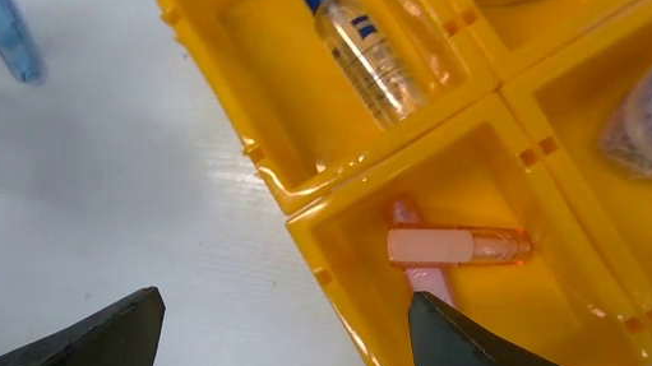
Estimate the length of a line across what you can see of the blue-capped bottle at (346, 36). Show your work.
True size ≈ 2.9 cm
Edge pixels: (329, 49), (372, 20)
Size in the image = √((372 - 329)² + (49 - 20)²) = 52 px
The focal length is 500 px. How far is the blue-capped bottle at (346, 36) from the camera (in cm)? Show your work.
Depth = focal length × true size / size in the image = 500 × 2.9 / 52 = 27.9 cm
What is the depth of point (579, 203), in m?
0.222
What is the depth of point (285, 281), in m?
0.336
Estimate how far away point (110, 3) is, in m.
0.356
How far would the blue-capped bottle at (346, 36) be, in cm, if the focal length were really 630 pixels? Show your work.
Depth = focal length × true size / size in the image = 630 × 2.9 / 52 = 35.1 cm
